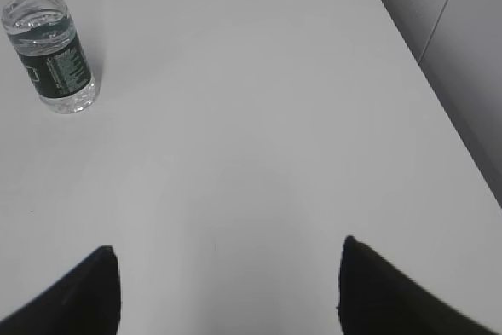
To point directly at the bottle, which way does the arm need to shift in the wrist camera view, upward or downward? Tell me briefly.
It has to go up to point at the bottle.
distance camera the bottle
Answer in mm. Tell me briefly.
Depth: 396 millimetres.
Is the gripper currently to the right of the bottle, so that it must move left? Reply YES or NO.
YES.
